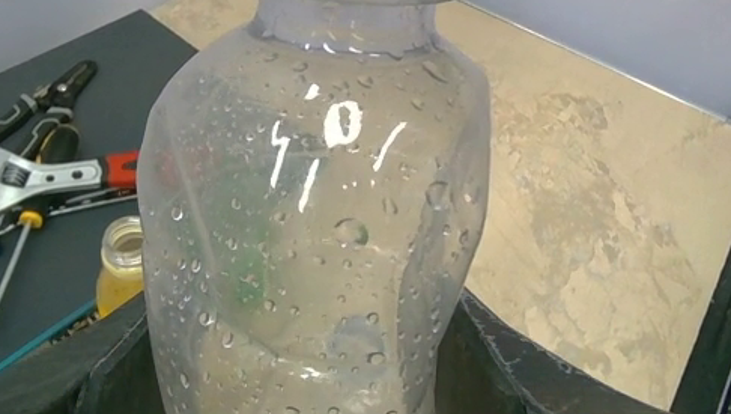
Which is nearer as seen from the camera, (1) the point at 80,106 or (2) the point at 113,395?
(2) the point at 113,395

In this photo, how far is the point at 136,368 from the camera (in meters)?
0.096

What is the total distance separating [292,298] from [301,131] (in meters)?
0.022

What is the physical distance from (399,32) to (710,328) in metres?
0.603

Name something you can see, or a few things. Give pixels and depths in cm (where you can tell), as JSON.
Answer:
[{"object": "screwdriver", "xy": [11, 270], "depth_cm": 48.6}, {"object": "larger clear bottle", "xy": [319, 262]}]

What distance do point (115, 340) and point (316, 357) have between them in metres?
0.032

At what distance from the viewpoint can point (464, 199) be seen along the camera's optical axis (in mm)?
90

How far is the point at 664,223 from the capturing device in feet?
2.169

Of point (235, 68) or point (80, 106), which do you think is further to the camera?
point (80, 106)

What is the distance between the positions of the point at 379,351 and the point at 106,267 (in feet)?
0.912

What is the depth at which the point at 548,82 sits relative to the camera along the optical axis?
78.7cm

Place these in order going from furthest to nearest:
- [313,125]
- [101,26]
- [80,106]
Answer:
[101,26] > [80,106] > [313,125]

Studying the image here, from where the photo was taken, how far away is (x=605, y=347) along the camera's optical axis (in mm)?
564

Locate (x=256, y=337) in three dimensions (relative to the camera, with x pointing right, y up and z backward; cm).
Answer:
(-1.5, -1.8, -8.8)

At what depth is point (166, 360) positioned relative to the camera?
10.0 cm

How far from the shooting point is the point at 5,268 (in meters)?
0.495

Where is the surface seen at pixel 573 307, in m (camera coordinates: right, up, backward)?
(0.184, -0.089, -0.585)

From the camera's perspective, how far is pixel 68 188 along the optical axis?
0.523 m
